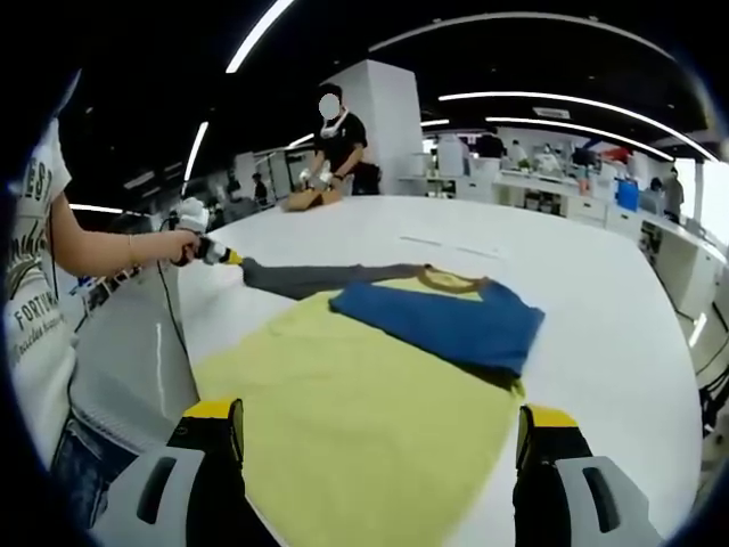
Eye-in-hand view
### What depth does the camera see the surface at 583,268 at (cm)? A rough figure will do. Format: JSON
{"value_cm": 37}

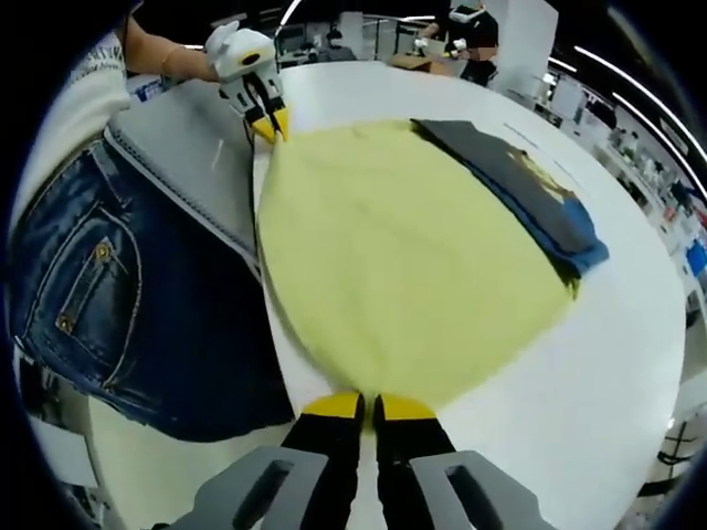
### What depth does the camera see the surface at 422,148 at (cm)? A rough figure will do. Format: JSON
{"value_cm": 27}

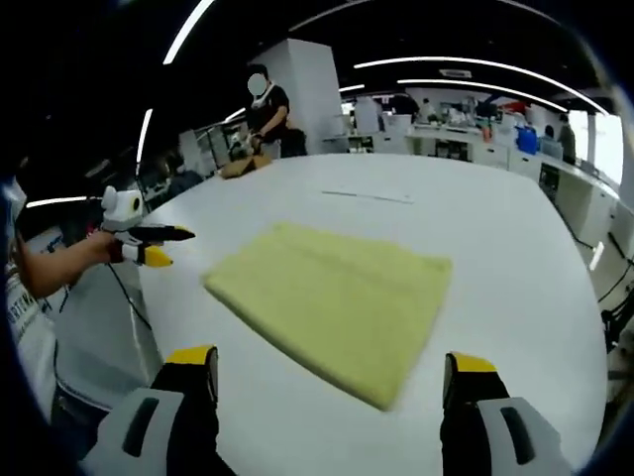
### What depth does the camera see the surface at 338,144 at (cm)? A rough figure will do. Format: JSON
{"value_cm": 292}

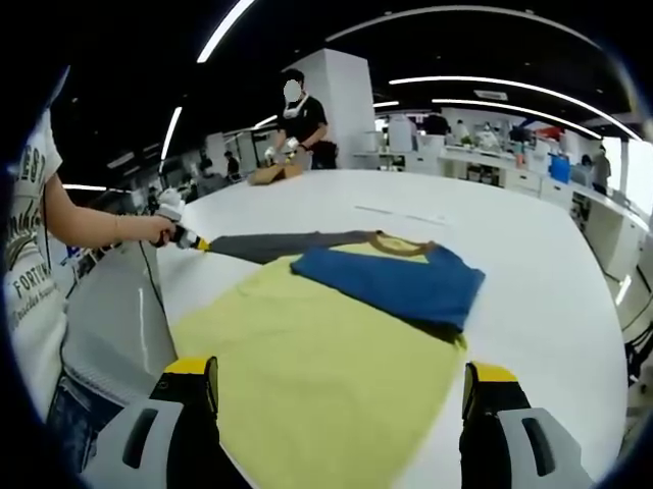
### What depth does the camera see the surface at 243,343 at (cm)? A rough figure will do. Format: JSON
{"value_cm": 25}

